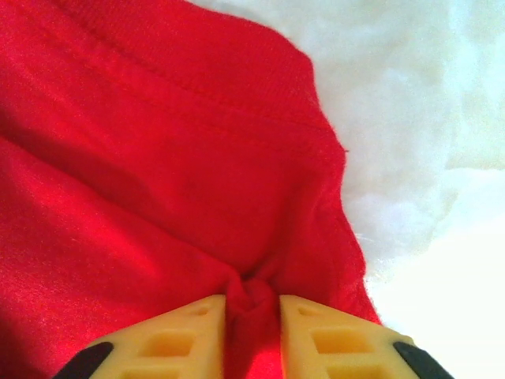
the t-shirt at pixel (158, 174) left/right of gripper	Left.
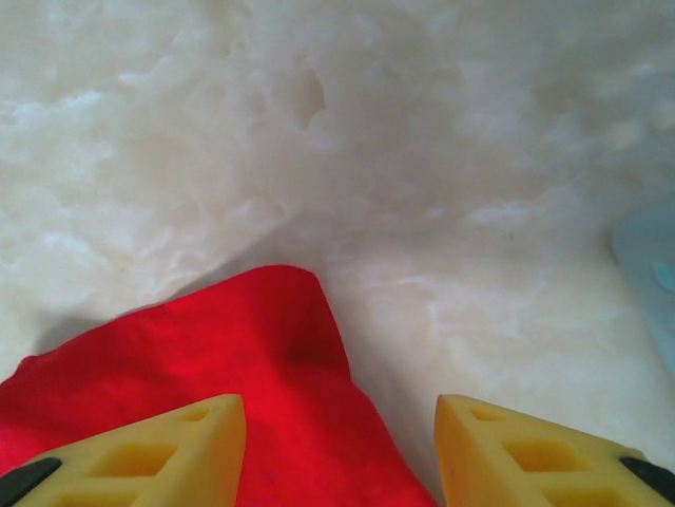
the basket at pixel (649, 265) left/right of gripper	Right.
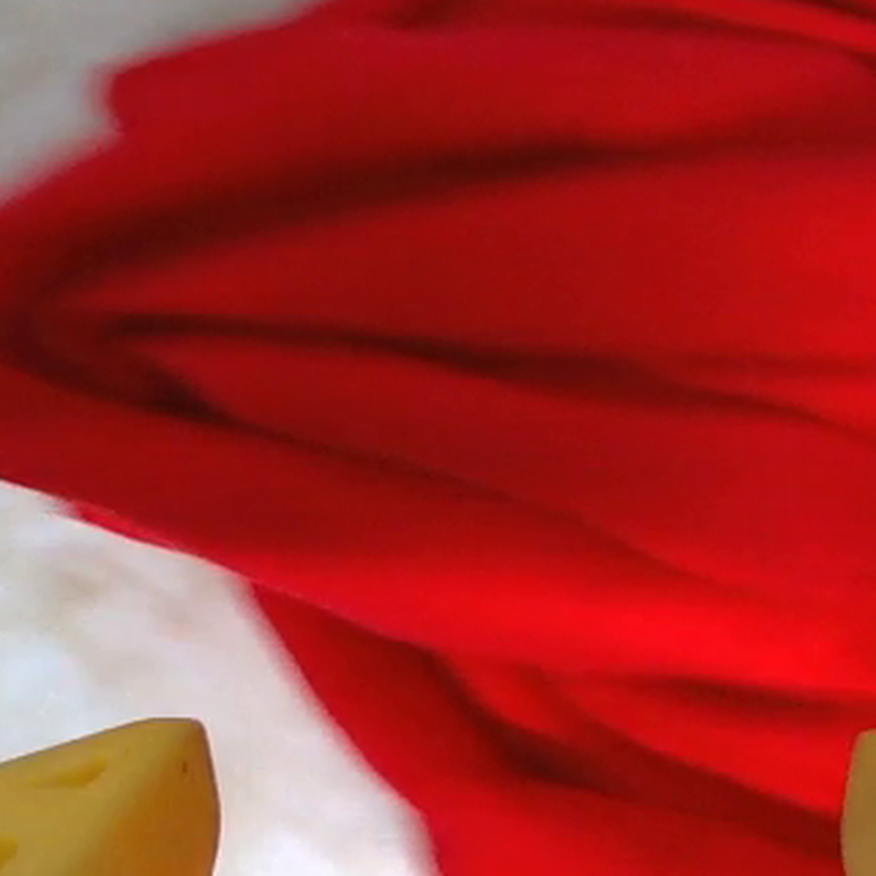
the inside-out t-shirt at pixel (705, 356) left/right of gripper	Right.
